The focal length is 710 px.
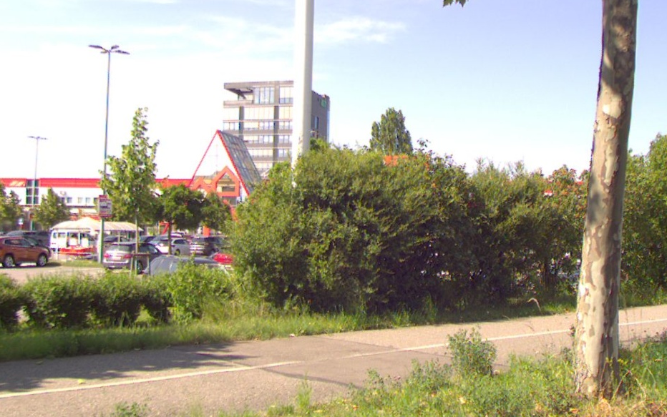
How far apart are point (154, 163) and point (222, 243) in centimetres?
704

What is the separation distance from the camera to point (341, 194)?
511 inches

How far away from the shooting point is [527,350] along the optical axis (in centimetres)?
945

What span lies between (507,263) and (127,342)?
8.94 meters

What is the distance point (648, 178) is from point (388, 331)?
52.2 ft

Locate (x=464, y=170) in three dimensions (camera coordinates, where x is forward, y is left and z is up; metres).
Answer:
(15.89, -2.93, 0.81)

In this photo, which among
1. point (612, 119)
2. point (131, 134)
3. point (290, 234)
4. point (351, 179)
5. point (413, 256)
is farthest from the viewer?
point (131, 134)

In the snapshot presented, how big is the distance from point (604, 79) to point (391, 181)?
7996 mm

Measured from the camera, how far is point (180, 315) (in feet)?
38.3

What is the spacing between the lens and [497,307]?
1523 cm

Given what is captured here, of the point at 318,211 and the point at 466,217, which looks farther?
the point at 466,217

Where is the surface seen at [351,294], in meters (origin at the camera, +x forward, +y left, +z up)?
(12.27, -0.32, -1.44)

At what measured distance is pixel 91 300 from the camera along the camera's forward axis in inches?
580

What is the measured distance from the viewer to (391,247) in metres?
12.9

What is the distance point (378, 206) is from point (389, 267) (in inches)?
48.2

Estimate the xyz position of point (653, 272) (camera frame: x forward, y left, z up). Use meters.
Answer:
(21.74, -9.94, -1.91)

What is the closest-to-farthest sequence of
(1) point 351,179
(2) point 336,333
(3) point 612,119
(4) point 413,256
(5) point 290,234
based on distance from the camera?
(3) point 612,119, (2) point 336,333, (5) point 290,234, (1) point 351,179, (4) point 413,256

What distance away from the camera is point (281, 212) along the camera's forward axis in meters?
12.1

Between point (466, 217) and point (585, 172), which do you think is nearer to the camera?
point (466, 217)

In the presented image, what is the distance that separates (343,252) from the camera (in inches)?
480

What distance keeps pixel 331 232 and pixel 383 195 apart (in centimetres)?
142

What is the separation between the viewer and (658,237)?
21.4 meters

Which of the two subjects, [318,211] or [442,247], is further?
[442,247]
